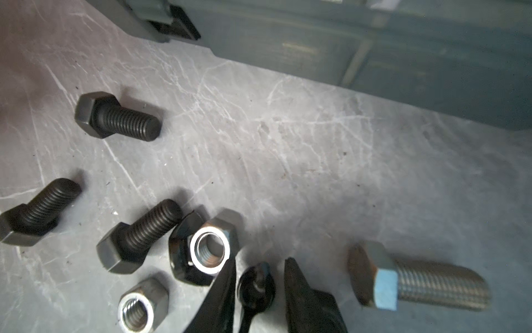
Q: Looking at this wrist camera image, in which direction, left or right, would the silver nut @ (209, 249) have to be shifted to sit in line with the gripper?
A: right
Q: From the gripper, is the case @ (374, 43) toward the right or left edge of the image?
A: right
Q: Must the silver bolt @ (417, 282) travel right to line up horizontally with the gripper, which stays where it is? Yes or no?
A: no
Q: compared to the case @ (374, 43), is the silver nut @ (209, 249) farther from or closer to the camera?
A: farther
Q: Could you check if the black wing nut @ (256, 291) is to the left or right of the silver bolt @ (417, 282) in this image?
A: left
